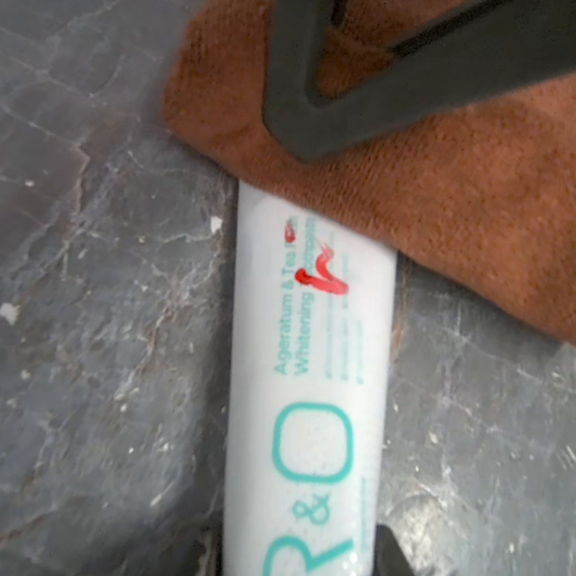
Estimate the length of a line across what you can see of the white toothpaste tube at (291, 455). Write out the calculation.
True span ≈ 3.1 cm
Endpoints: (226, 453), (380, 460)
Apparent span = √((380 − 226)² + (460 − 453)²) = 154 px
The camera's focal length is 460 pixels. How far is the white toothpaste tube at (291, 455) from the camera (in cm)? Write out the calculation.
Distance from the camera = focal length × true span ÷ apparent span = 460 × 3.1 ÷ 154 = 9.3 cm
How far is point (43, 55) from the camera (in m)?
0.127
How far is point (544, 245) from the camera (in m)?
0.108
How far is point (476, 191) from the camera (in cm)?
10.4
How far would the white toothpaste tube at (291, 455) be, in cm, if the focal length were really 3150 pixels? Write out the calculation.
Distance from the camera = focal length × true span ÷ apparent span = 3150 × 3.1 ÷ 154 = 63.4 cm
